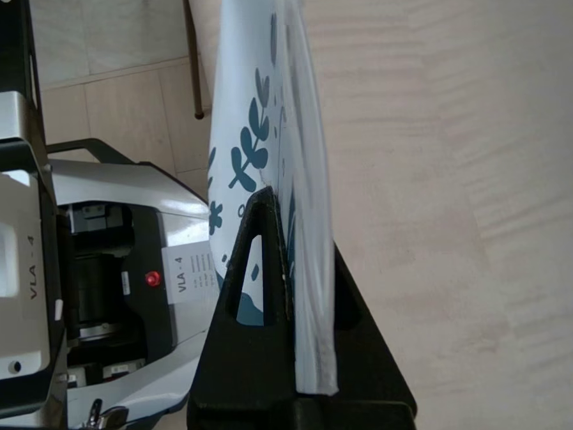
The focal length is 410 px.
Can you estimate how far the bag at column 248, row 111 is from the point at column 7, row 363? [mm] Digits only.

350

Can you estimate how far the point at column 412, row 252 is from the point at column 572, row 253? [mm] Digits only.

90

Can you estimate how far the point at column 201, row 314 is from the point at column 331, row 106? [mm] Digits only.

587

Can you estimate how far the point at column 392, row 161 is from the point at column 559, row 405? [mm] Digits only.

154

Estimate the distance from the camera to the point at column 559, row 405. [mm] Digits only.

225

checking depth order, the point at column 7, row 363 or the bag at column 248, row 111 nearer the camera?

bag at column 248, row 111

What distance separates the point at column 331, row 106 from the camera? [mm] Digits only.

256

